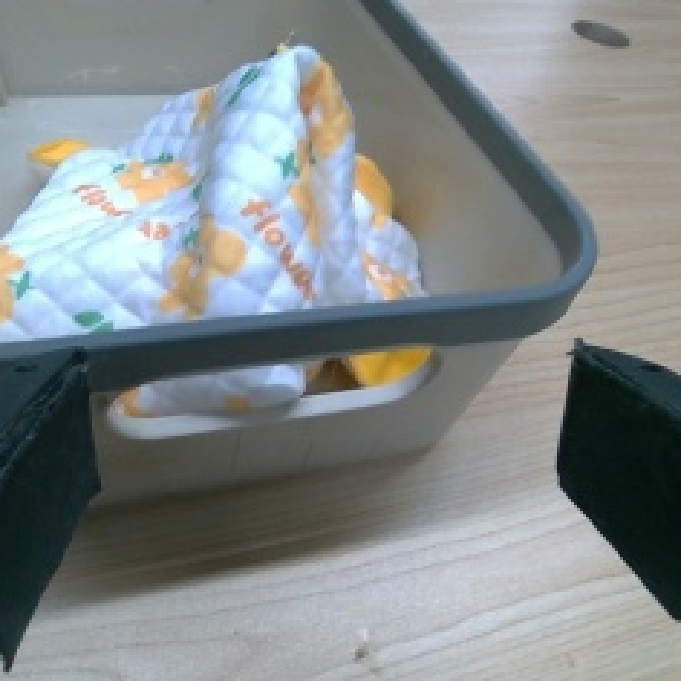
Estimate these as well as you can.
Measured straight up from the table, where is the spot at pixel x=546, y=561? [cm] 0.0 cm
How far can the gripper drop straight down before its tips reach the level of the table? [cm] 10.2 cm
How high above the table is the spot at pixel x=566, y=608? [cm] 0.0 cm
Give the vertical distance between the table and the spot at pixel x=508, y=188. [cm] 8.0 cm
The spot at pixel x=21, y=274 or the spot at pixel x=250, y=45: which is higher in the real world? The spot at pixel x=21, y=274
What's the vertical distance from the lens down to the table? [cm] 19.2 cm
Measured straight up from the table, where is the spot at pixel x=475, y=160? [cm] 7.6 cm
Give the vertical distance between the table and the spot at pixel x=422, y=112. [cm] 7.1 cm
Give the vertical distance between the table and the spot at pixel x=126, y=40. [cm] 3.4 cm
